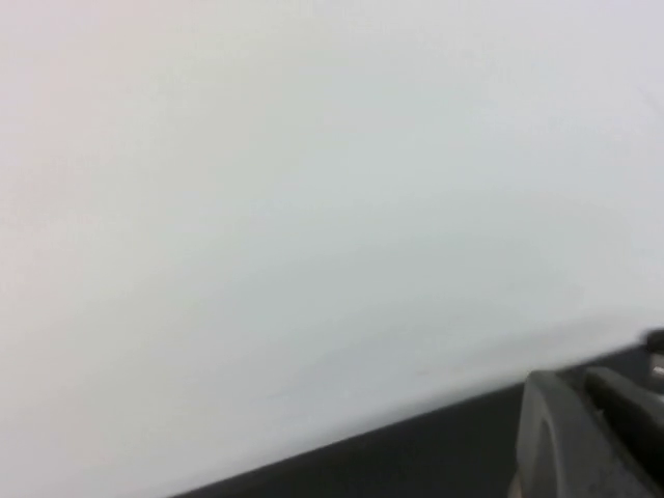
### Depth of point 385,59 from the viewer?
about 0.399 metres

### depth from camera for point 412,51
about 0.399 metres

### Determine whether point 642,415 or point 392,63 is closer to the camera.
point 642,415

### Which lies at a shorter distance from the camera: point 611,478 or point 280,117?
point 611,478

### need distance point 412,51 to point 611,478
about 0.361 metres

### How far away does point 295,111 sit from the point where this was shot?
about 0.407 metres

